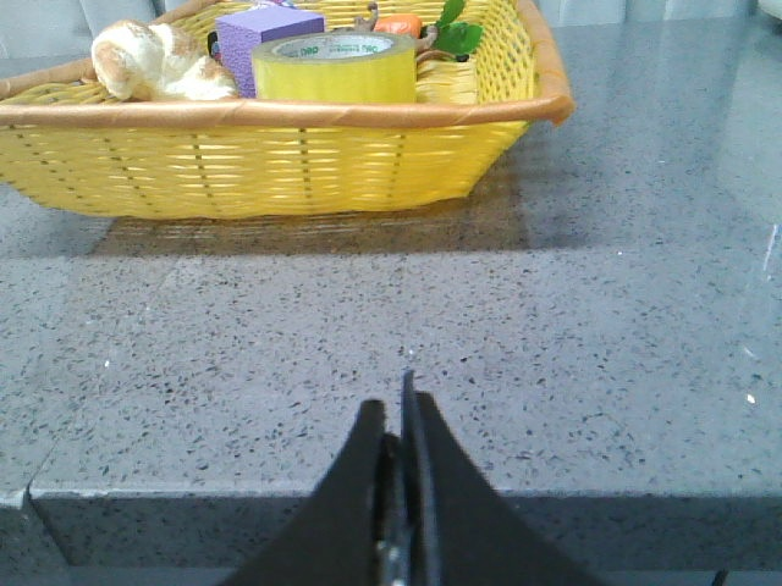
Question: To center the gripper on the yellow basket at 282,160, go left or right?
Answer: left

Question: Side offset from my fingertips to the yellow tape roll at 336,67?
Answer: left by 0.035 metres

Question: For alignment with the purple block at 254,37, what lateral step should the arm take?
Answer: left by 0.100 metres

Question: What's the distance between the gripper's fingertips and the bread roll at 148,64?
Answer: 0.359 metres

Question: From the fingertips, how far forward (along the gripper axis) is the yellow basket at 282,160?
Answer: 0.165 metres

